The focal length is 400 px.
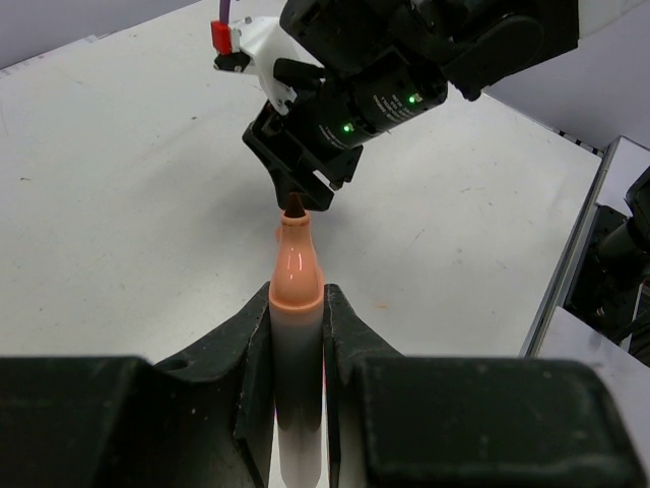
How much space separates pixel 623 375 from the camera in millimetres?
412

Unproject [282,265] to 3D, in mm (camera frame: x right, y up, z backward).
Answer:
(-9, -4, -99)

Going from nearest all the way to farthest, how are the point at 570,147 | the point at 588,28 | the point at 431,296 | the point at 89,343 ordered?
the point at 588,28
the point at 89,343
the point at 431,296
the point at 570,147

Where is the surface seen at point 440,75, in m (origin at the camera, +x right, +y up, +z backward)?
(0.085, 0.119, -0.274)

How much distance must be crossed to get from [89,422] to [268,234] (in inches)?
16.00

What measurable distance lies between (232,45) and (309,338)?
26.6 cm

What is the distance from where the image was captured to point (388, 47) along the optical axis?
0.249 metres

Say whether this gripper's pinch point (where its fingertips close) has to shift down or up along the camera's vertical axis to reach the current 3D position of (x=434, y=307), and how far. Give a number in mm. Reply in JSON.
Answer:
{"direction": "down", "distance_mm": 47}

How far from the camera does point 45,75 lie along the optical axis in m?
0.521

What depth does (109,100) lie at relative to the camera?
0.516 metres

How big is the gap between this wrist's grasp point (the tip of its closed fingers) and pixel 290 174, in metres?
0.212

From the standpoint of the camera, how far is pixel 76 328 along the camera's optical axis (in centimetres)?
35.1

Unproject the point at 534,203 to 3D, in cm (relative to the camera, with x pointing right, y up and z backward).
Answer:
(29.4, 5.9, -53.5)

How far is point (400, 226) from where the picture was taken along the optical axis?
1.562ft

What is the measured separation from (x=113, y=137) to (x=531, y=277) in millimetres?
528

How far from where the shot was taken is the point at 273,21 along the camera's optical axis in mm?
310

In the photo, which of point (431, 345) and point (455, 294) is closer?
point (431, 345)

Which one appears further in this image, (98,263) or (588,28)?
(98,263)

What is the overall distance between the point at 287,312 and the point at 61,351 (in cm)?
32.8

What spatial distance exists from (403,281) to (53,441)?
1.375ft

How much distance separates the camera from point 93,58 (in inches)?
21.89

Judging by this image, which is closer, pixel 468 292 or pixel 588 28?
pixel 588 28

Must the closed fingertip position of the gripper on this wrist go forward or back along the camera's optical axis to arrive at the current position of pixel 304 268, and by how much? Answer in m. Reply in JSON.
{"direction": "back", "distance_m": 0.051}

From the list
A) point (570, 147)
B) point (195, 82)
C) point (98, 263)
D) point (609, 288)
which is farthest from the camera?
point (570, 147)

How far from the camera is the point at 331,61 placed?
259 mm

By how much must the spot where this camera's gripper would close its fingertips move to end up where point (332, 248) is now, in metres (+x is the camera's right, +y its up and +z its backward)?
(0.022, 0.016, -0.294)

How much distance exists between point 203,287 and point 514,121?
547mm
